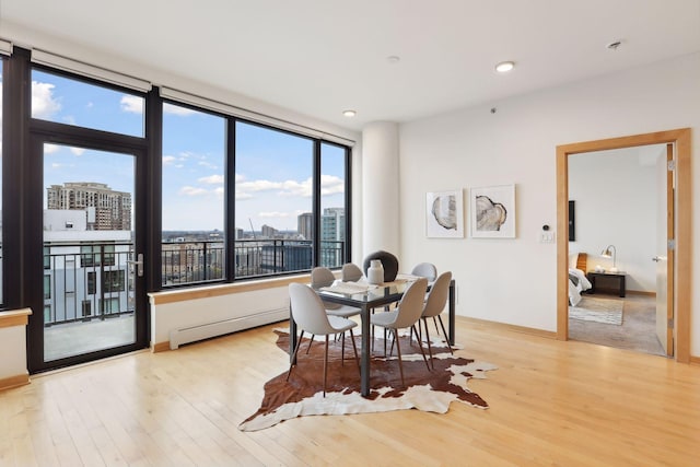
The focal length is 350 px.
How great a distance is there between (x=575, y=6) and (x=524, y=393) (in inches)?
113

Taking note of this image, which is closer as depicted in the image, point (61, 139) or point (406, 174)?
point (61, 139)

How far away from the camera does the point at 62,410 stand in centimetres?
236

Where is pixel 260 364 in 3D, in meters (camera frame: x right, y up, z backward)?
(-0.82, -1.20, -3.18)

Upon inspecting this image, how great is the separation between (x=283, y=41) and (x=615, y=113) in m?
3.38

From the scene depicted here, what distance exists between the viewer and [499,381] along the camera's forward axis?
9.27ft

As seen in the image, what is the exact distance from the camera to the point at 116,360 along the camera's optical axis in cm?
325

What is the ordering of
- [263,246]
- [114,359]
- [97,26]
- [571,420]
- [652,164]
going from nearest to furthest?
[571,420] < [97,26] < [114,359] < [263,246] < [652,164]

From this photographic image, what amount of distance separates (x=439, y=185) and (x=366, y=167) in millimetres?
1140

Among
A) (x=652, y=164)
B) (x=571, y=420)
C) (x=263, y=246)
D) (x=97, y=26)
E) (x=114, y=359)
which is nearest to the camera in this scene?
(x=571, y=420)

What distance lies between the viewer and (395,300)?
9.26 feet

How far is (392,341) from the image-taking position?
12.4 ft

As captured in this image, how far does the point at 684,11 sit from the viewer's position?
2533 millimetres

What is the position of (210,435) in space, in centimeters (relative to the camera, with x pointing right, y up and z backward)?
(-84, -122, -209)

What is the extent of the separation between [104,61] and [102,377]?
2788 mm

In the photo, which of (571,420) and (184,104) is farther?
(184,104)

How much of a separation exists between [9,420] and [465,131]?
16.9 feet

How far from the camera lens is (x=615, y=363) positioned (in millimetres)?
3195

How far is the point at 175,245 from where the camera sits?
12.8 ft

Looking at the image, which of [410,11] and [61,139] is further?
[61,139]

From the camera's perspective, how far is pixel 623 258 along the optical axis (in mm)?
6602

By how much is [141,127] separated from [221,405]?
110 inches

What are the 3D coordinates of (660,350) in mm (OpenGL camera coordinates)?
(3149, -1189, -3516)
